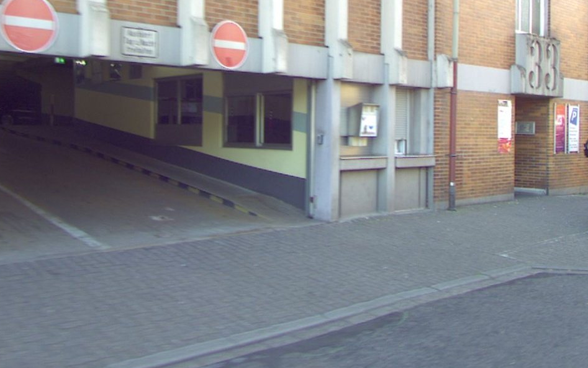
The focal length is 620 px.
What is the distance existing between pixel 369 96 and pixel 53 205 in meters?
5.20

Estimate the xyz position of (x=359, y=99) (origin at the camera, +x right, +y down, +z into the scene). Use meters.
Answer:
(1.04, -1.31, 10.00)

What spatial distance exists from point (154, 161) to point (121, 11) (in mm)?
5994

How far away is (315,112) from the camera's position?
9429mm

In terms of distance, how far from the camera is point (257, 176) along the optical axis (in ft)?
35.4

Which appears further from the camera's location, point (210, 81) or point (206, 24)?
point (210, 81)

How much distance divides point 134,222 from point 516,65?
835 cm

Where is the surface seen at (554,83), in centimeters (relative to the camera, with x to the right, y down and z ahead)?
(543, -204, 1327)

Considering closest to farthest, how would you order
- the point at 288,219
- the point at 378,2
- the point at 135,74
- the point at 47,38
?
the point at 47,38 < the point at 288,219 < the point at 378,2 < the point at 135,74

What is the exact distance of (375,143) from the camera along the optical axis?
10.3 metres

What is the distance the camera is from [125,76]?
14222 millimetres

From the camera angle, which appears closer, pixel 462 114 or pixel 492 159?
pixel 462 114

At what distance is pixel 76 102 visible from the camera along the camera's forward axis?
53.5 ft

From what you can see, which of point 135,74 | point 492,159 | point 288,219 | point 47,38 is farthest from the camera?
point 135,74

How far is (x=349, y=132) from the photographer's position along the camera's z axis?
9727 mm

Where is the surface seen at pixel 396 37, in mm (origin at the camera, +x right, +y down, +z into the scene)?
(1633, -2261, 9892)

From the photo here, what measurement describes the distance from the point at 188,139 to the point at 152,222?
4358mm

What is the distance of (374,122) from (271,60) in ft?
7.83

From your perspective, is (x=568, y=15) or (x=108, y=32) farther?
(x=568, y=15)

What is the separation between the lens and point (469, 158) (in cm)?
1170

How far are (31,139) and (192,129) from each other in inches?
196

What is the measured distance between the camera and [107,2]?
672 cm

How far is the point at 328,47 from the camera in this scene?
9047 millimetres
